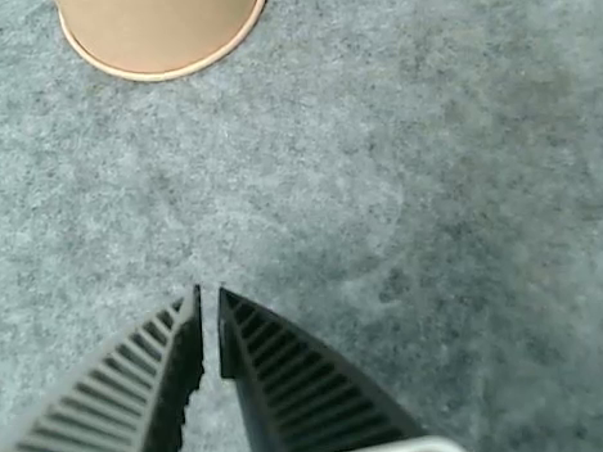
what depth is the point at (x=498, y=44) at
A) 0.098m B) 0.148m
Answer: B
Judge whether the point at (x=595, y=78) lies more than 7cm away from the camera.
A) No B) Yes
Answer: B
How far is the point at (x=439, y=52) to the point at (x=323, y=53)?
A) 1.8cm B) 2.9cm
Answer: B
